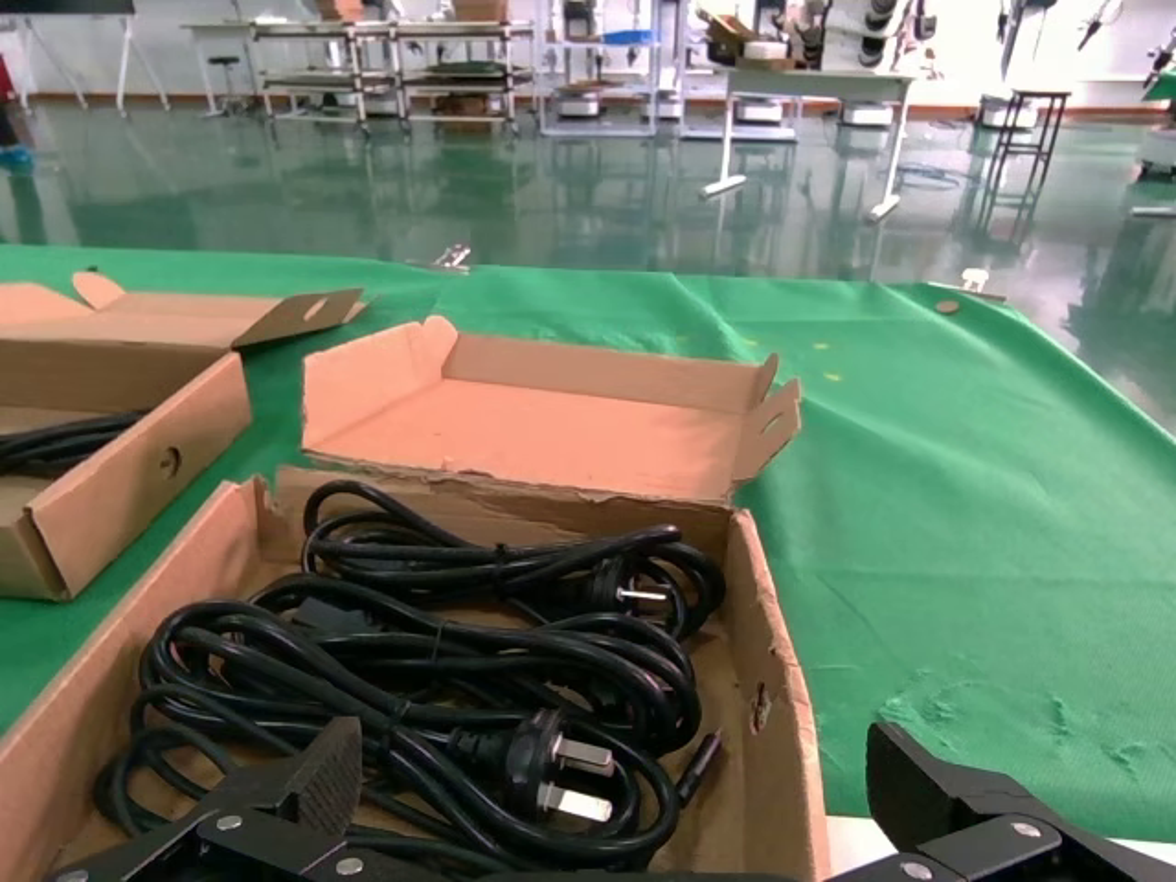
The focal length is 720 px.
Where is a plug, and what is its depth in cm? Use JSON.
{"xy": [524, 761], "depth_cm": 23.0}
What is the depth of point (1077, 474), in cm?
41.6
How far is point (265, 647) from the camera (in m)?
0.274
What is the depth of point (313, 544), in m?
0.337
